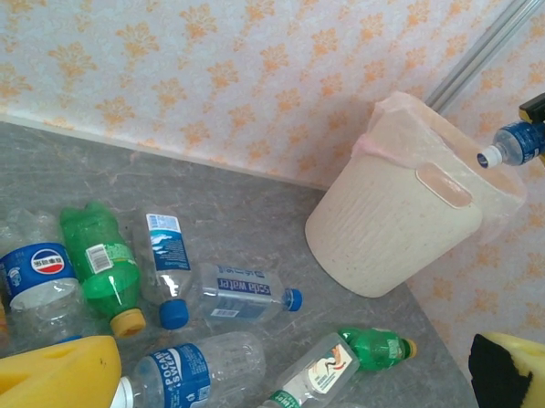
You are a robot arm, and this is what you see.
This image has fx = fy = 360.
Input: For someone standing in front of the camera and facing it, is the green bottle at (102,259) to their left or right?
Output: Right
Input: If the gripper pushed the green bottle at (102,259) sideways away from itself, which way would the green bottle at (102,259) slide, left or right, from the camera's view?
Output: Left
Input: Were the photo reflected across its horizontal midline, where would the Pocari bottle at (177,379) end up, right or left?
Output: Left
